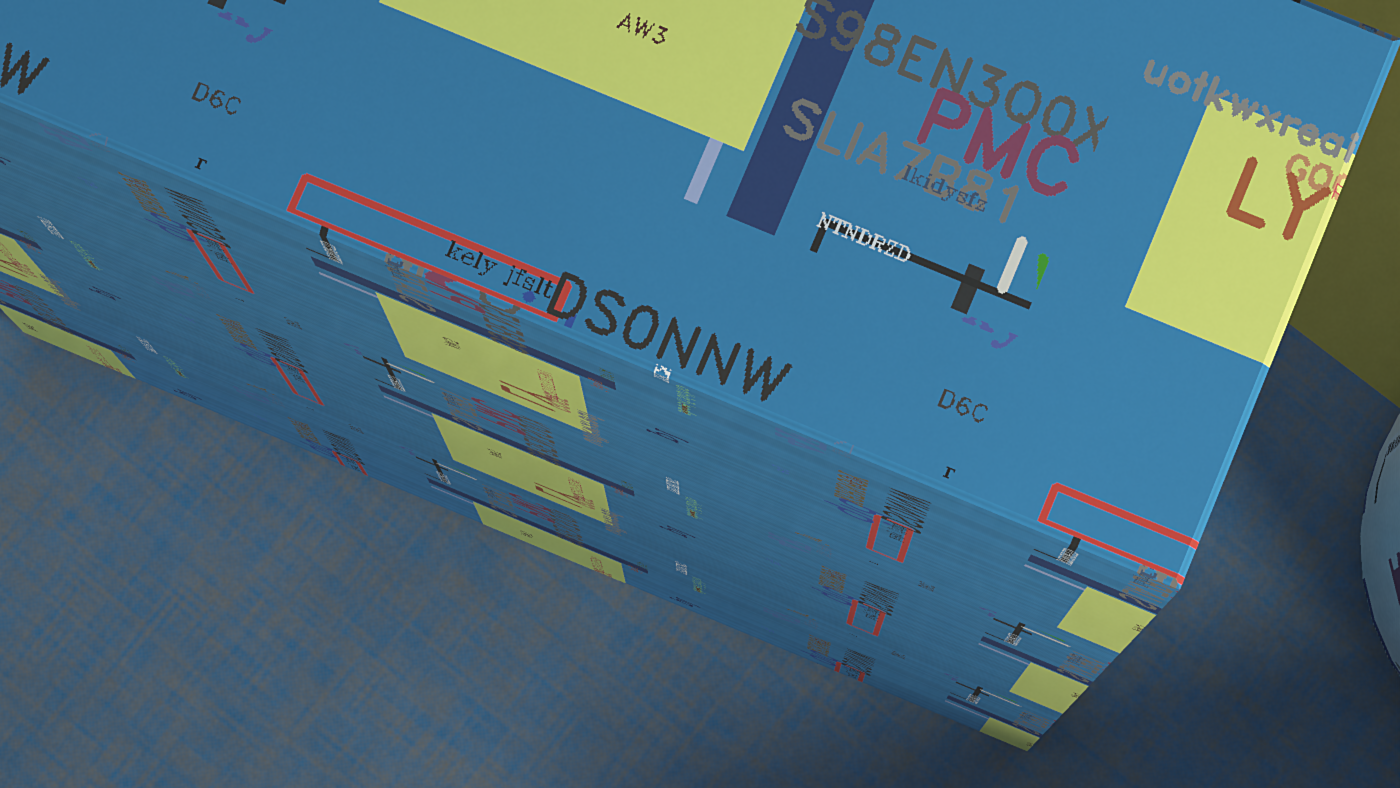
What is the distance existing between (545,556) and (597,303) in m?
0.213

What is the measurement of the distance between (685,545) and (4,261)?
0.099 metres

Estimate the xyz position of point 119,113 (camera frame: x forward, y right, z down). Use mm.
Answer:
(408, -59, -28)

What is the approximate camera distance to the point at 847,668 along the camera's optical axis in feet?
1.969

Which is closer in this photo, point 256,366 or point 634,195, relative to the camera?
point 634,195

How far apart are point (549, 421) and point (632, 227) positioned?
69 mm

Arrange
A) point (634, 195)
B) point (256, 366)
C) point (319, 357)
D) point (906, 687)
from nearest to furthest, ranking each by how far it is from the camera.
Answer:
point (634, 195), point (319, 357), point (256, 366), point (906, 687)

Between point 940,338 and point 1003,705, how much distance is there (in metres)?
0.167

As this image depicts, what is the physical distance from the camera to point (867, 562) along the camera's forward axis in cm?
47.6

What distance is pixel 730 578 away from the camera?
0.550 m

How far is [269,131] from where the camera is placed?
408mm

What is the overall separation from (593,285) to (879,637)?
151 millimetres

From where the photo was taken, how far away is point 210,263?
1.511ft

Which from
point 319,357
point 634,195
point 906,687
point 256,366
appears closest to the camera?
point 634,195

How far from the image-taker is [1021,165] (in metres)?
0.407

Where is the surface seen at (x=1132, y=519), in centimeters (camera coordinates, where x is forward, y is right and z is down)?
(40.1, 4.3, 1.2)

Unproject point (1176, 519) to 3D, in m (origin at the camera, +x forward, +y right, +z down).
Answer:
(0.401, 0.047, 0.012)

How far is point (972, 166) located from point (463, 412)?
0.109 metres

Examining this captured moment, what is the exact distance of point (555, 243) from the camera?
15.98 inches

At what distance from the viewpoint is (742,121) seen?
0.408 metres

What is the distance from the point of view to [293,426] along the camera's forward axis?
59.2cm

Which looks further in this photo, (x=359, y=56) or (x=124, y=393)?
(x=124, y=393)
